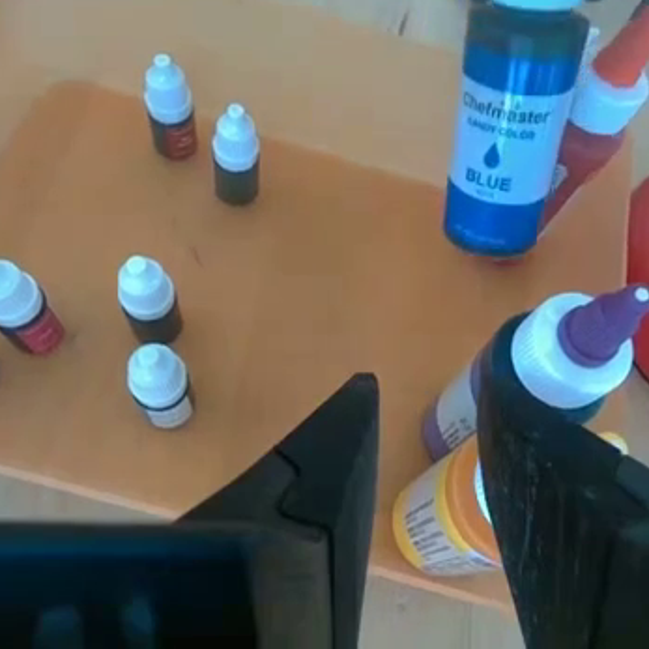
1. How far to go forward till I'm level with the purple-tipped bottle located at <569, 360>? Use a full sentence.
Projected onto the approach axis, the distance from the fingertips to the purple-tipped bottle located at <569, 360> comes to 0.035 meters.
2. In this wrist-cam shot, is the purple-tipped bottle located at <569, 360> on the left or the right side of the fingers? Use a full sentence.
To line up with the purple-tipped bottle located at <569, 360>, the gripper must shift right.
